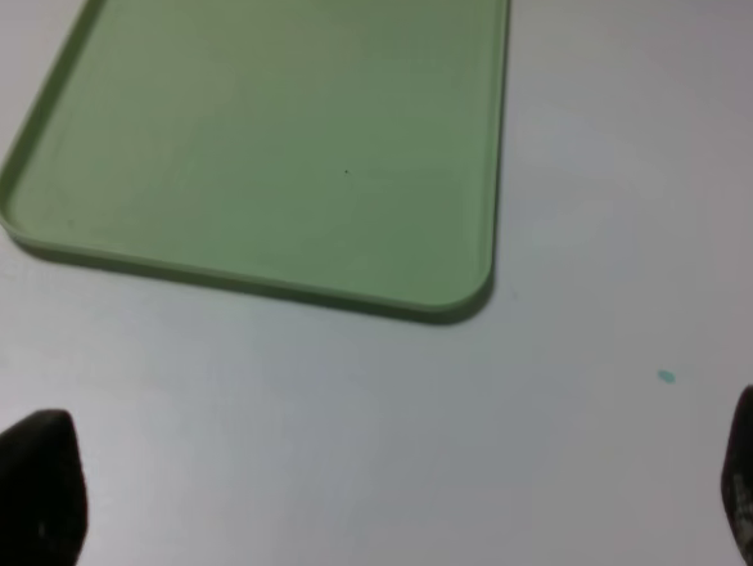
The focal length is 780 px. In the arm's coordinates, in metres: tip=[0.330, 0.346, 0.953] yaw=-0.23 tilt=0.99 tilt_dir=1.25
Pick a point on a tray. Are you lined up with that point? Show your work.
Tray: pixel (266, 121)
Going straight down, the gripper lands: below the picture
Gap right in the picture ≈ -0.036 m
Gap up in the picture ≈ 0.283 m
Picture right, in the arm's axes = (cos(yaw), sin(yaw)) = (cos(-0.23), sin(-0.23)) = (0.974, -0.228)
Picture up, in the arm's axes = (-sin(yaw), cos(yaw)) = (0.228, 0.974)
Move = gap right × picture right + gap up × picture up = -0.036 × (0.974, -0.228) + 0.283 × (0.228, 0.974) = (0.029, 0.284) m
Goal = tip + move = (0.330, 0.346) + (0.029, 0.284) = (0.359, 0.630) m
Distance to move = √(0.029² + 0.284²) = 0.285 m
Lined up (within 0.02 m)? 0.285 ≥ 0.02, so no
